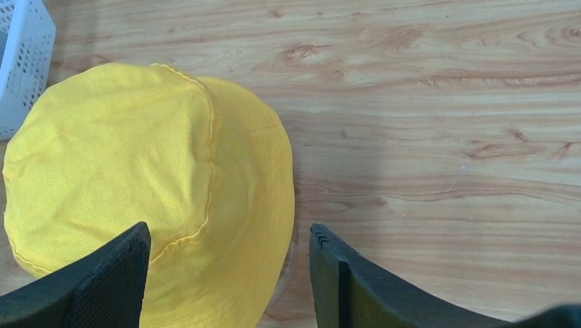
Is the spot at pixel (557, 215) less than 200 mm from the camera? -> no
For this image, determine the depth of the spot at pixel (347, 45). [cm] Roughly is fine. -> about 50 cm
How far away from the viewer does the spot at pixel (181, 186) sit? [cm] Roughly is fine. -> about 22 cm
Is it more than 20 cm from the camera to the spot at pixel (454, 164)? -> yes
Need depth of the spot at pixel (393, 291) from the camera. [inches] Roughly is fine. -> about 4 in
